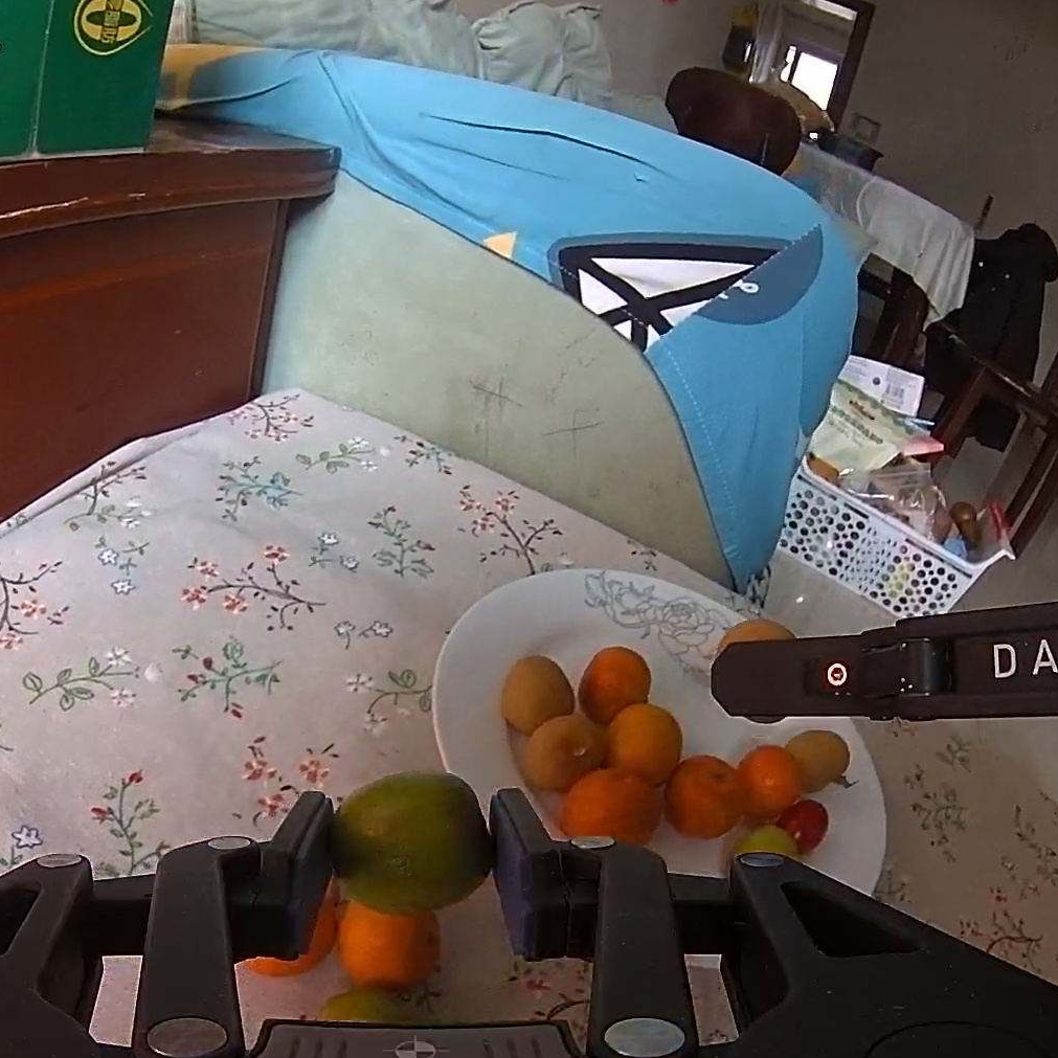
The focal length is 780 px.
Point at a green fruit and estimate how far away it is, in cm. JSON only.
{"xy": [413, 846], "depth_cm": 14.0}
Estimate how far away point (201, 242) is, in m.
0.356
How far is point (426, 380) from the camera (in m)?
0.439
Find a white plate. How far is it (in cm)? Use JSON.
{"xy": [564, 613], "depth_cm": 34.9}
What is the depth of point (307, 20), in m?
0.526
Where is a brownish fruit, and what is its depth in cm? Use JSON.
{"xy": [535, 694], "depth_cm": 28.5}
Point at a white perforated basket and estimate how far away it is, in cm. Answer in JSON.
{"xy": [832, 534], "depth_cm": 115.7}
